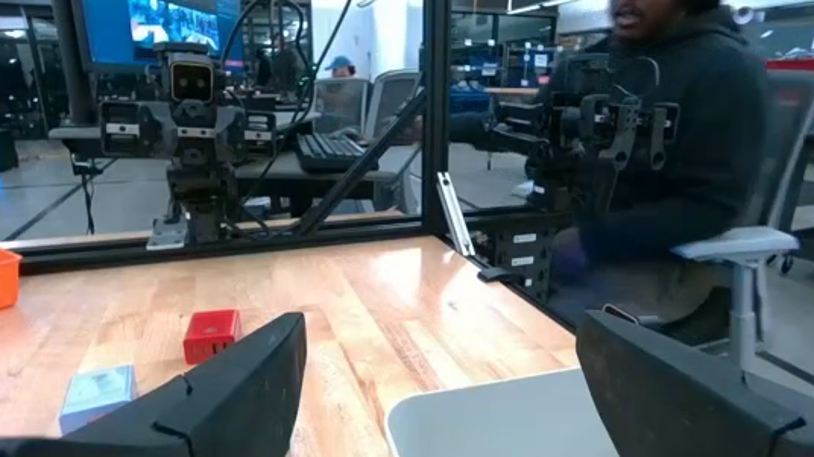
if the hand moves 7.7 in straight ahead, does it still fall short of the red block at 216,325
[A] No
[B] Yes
B
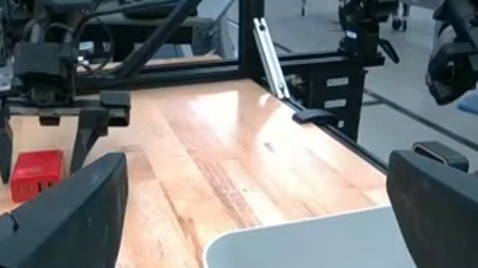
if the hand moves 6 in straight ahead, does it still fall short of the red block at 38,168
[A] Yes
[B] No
A
